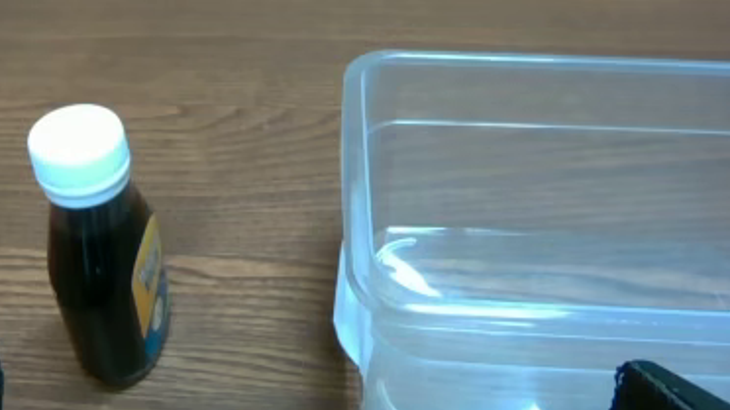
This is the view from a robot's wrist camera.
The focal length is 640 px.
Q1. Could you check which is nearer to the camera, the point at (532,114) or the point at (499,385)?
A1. the point at (499,385)

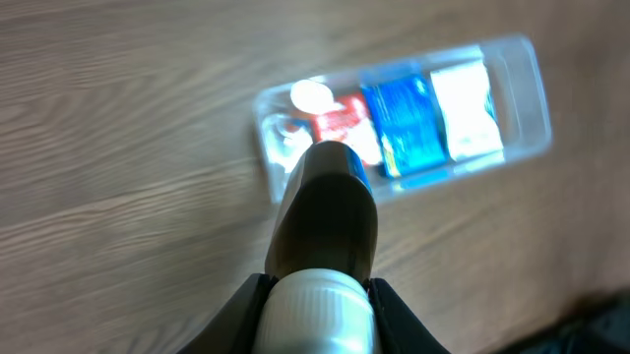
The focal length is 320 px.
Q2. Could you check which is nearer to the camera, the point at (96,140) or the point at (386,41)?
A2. the point at (96,140)

